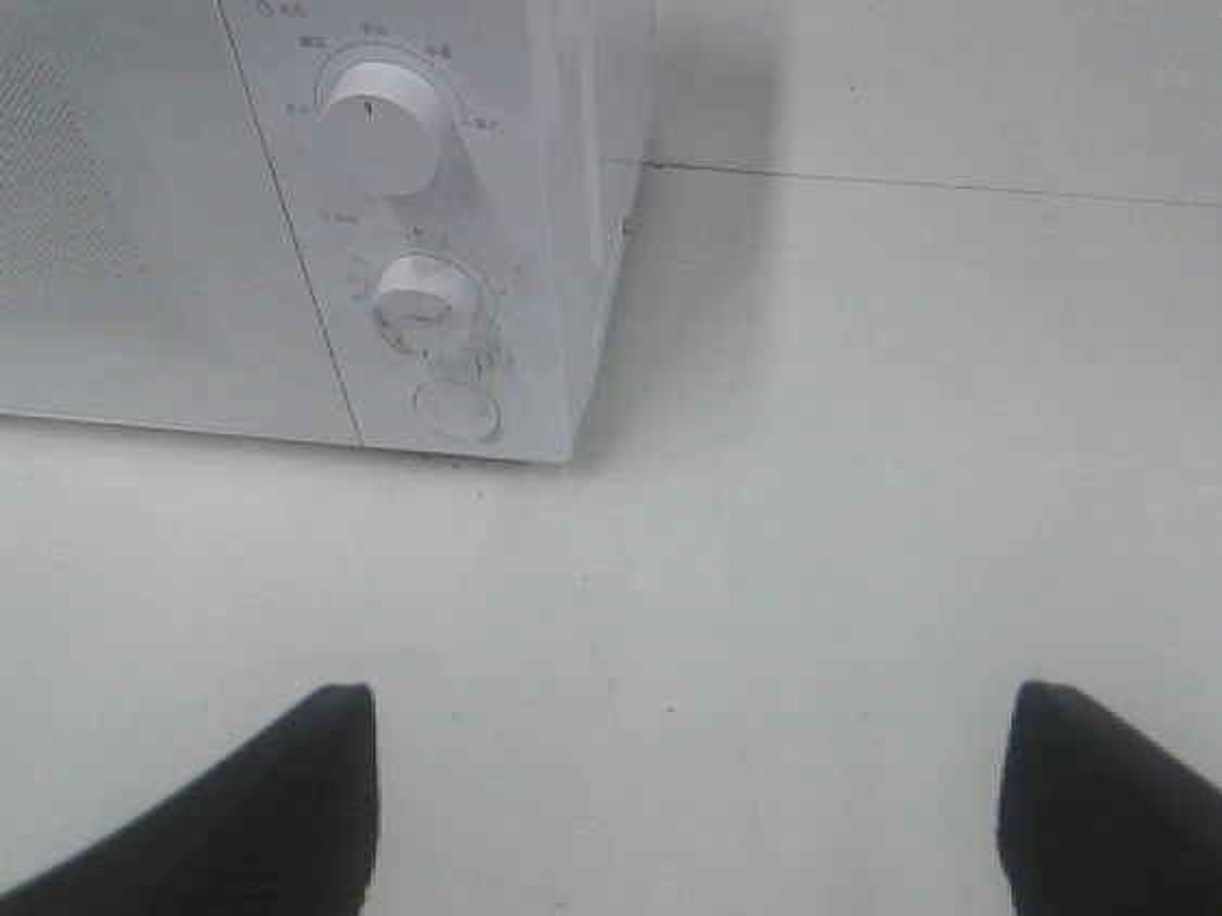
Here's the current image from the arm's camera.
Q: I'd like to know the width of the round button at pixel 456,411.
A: Something like 3.4 cm.
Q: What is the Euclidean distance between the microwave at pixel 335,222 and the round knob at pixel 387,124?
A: Roughly 6.4 cm.
